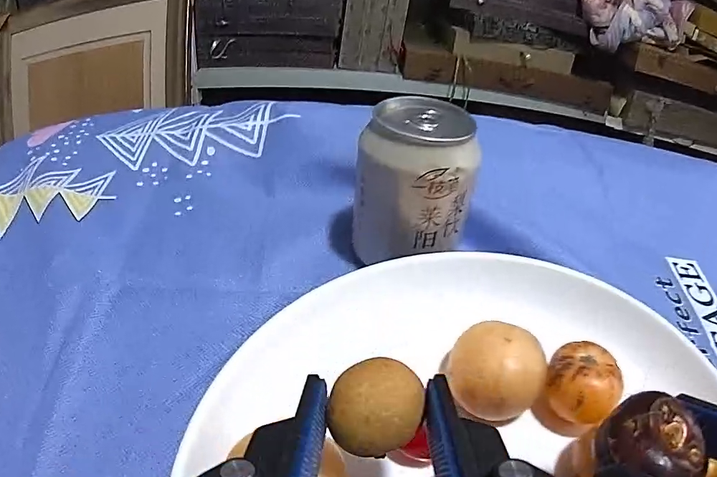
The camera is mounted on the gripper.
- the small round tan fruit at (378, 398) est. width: 2.5 centimeters.
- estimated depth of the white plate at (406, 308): 20.7 centimeters.
